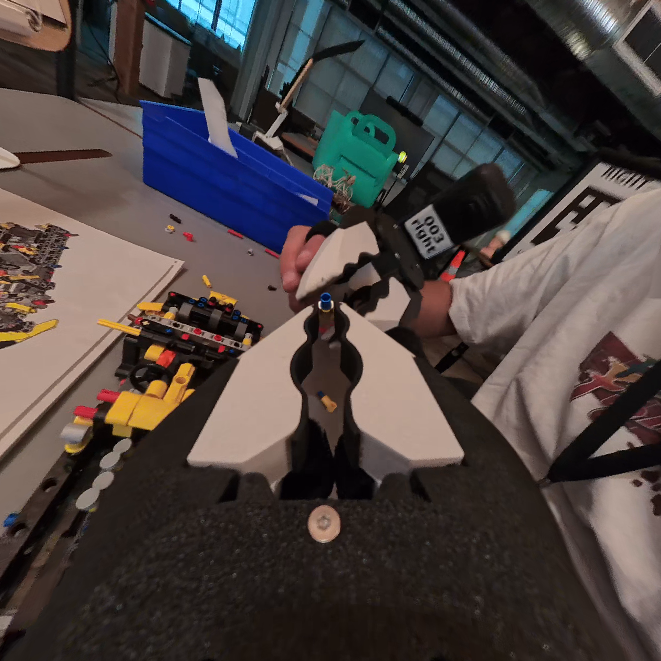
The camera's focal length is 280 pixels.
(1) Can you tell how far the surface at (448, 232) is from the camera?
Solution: 22.7 centimetres, roughly.
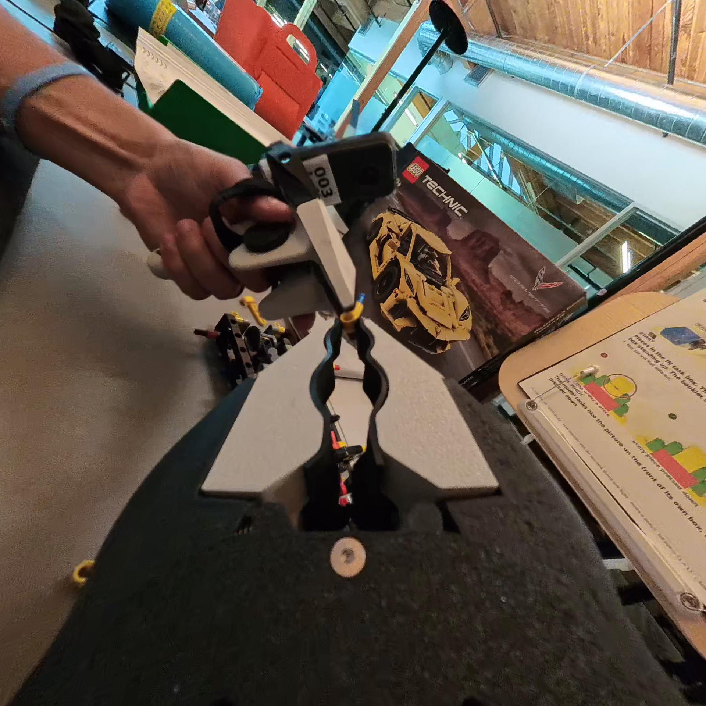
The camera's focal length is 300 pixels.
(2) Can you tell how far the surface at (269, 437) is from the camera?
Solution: 7.6 centimetres, roughly.
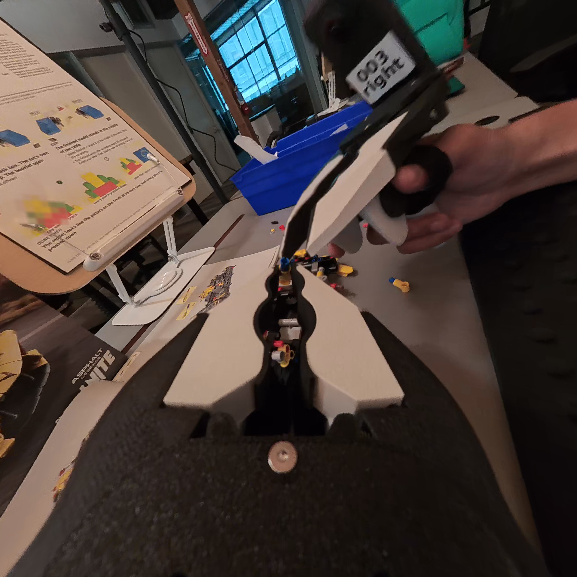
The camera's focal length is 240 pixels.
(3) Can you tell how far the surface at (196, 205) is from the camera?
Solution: 235.2 centimetres, roughly.
